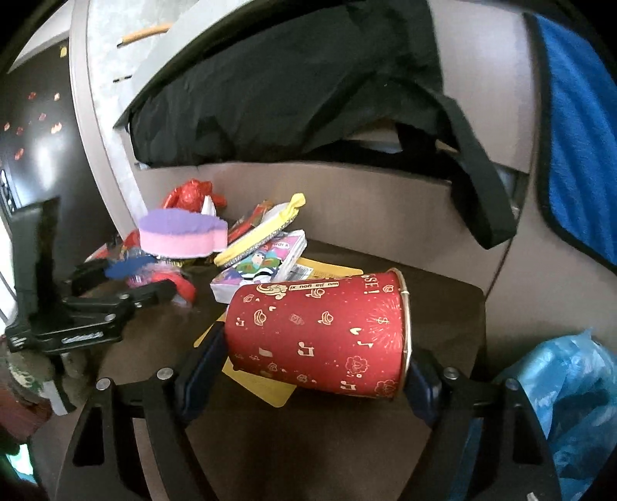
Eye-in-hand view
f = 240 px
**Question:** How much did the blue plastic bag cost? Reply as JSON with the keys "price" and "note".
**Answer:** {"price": null, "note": "The photo can't show what the bag cost, so I can't tell."}

**Question:** Are the camera and the red paper cup at column 320, row 332 separated by more than 15 centimetres? (yes/no)
**Answer:** No

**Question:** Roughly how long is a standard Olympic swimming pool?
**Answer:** A standard Olympic swimming pool is 50 metres long.

**Question:** How far is the spot at column 106, row 298 from me, looking through this camera (cm)? Use a full sentence.
**Answer:** The range from the camera to the spot at column 106, row 298 is 12.9 centimetres.

**Question:** Does the camera see the spot at column 256, row 411 at a greater distance than the spot at column 359, row 364? (yes/no)
**Answer:** Yes

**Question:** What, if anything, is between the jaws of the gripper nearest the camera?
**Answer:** It has a red paper cup with gold decorations, lying on its side, between its jaws.

**Question:** does the camera sit more than 20 centimetres from the spot at column 273, row 284
(yes/no)
**Answer:** No

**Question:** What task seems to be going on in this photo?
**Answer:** Items on a cluttered dark table seem to be getting picked up or tidied with grippers.

